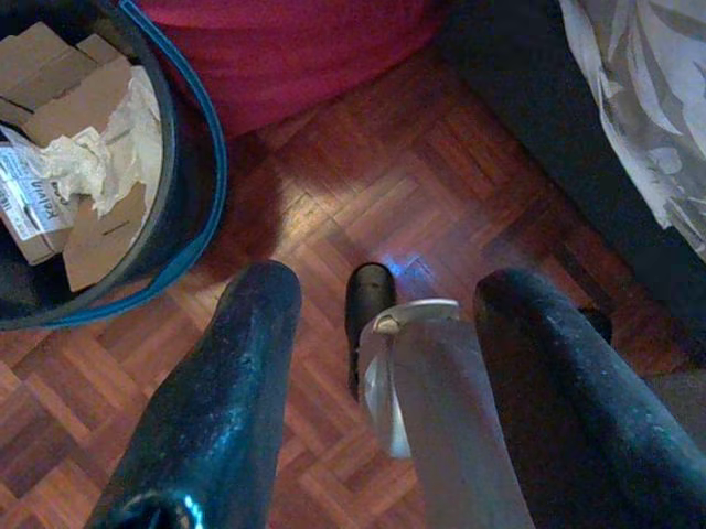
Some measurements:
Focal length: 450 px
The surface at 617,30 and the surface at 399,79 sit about 31.1 centimeters from each other.
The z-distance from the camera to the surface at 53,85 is 42.2 centimeters.
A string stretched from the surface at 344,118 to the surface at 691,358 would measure 58.9 centimeters.
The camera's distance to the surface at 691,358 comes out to 60.8 centimeters.
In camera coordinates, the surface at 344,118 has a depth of 59.9 centimeters.
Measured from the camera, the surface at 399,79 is 59.1 centimeters away.
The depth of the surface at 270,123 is 59.8 centimeters.
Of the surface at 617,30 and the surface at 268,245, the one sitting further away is the surface at 268,245.
